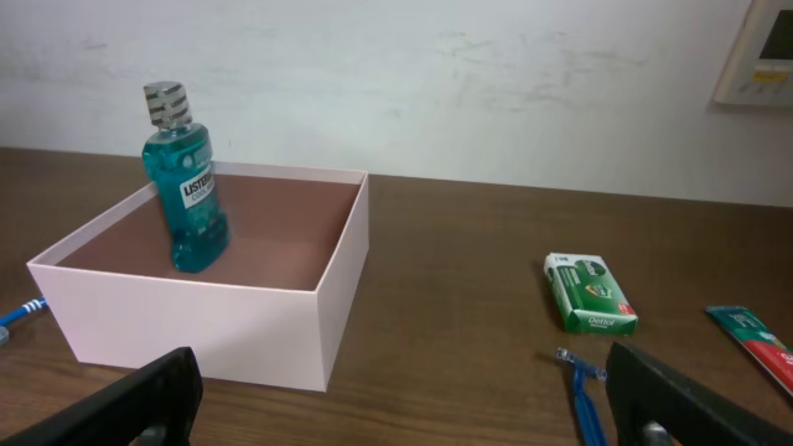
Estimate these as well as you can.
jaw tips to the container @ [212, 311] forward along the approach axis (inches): 5.3
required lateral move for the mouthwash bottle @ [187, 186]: left
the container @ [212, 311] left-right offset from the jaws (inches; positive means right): -4.5
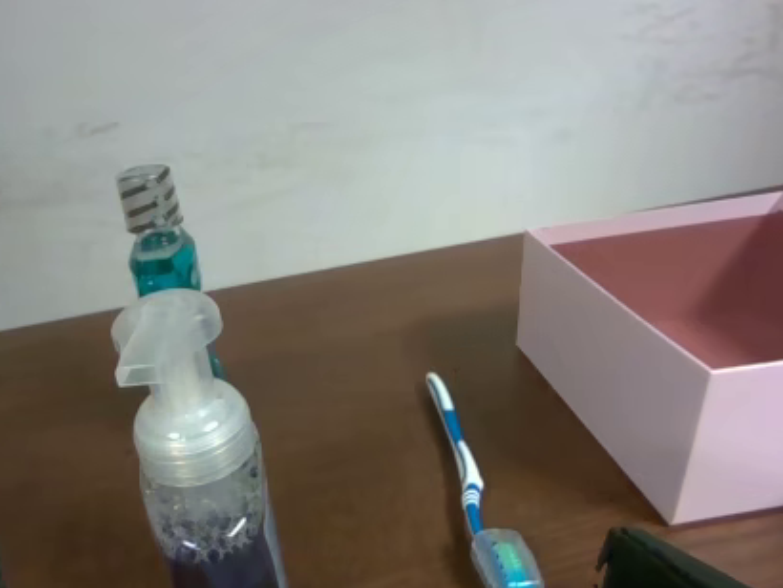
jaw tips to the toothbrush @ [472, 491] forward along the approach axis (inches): 7.8
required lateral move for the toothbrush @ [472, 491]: right
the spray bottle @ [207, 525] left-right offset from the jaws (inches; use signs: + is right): -1.2
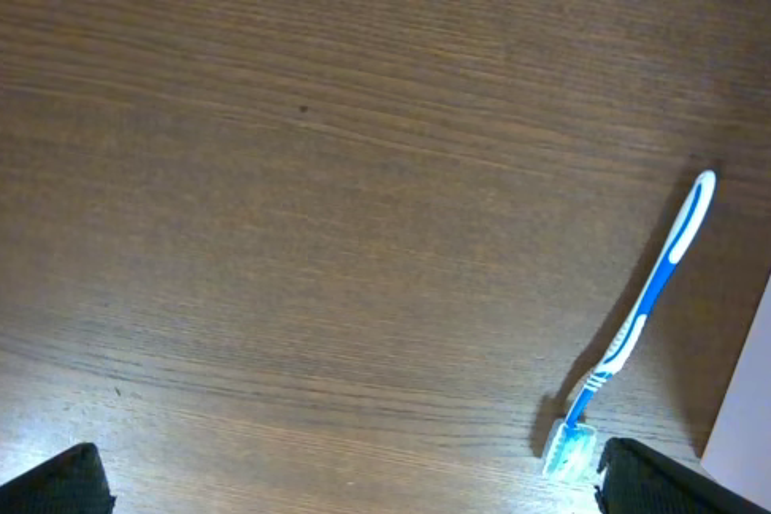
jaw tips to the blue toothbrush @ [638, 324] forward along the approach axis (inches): 6.9
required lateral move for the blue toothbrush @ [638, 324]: right
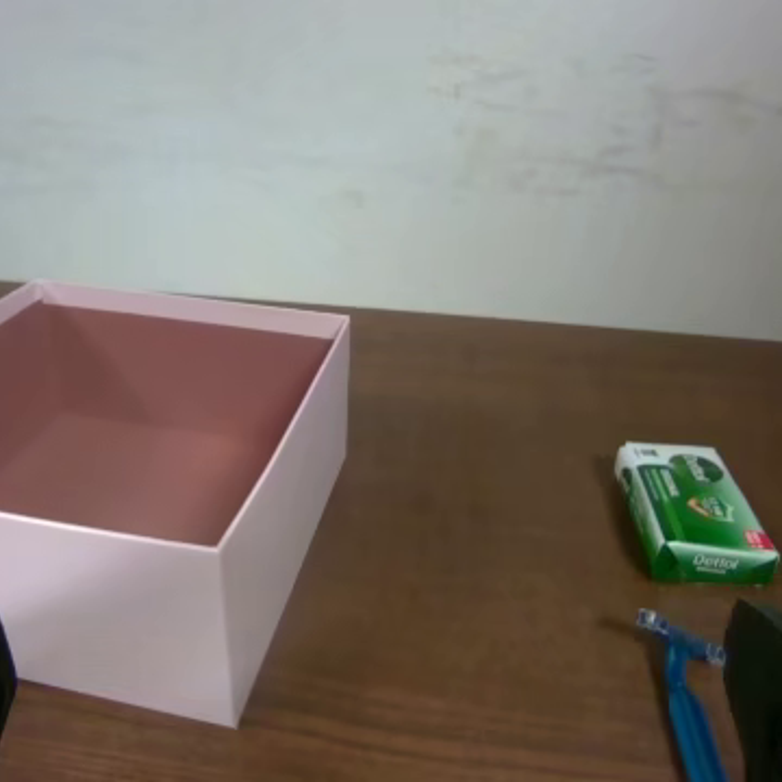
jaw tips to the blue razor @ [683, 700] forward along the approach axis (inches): 5.2
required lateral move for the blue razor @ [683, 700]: right
